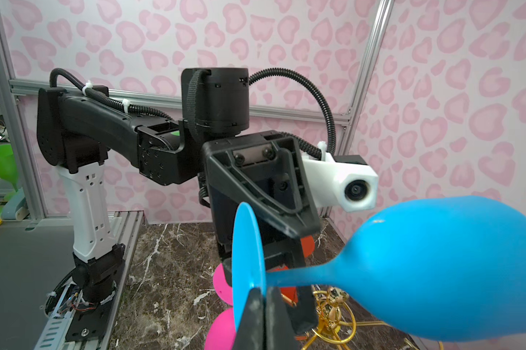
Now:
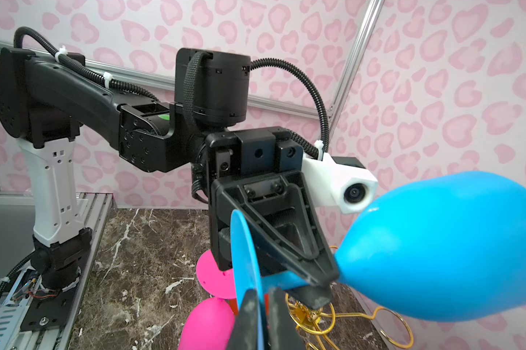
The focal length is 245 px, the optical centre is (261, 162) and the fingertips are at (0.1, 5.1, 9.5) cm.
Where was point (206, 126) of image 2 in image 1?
[212, 137]
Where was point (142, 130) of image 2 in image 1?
[156, 147]
